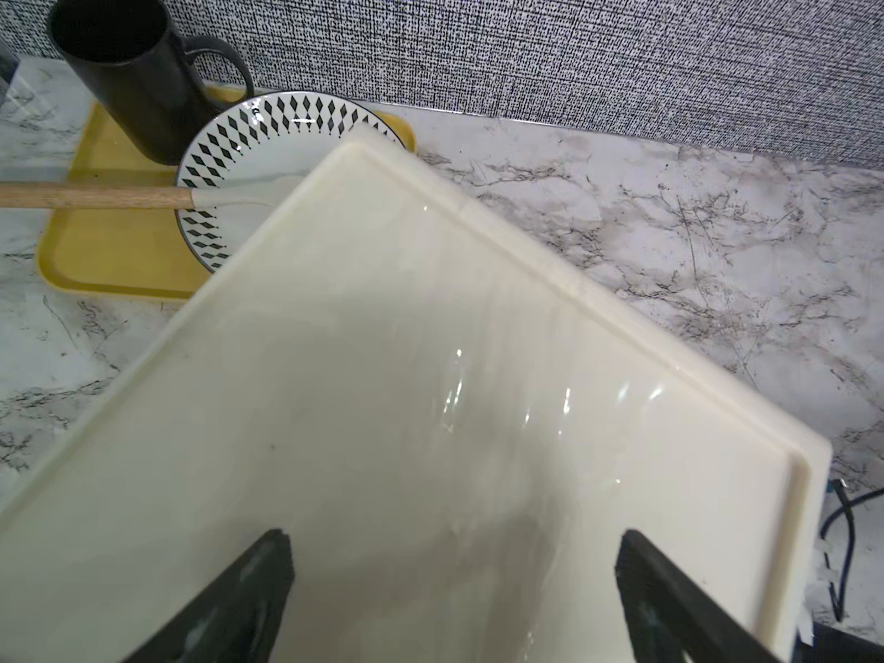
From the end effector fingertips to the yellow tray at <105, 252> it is 38.5 cm.
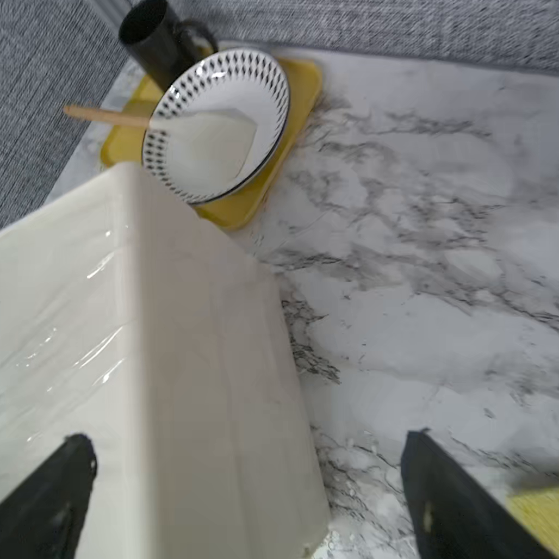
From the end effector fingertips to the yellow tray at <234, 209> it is 34.3 cm.
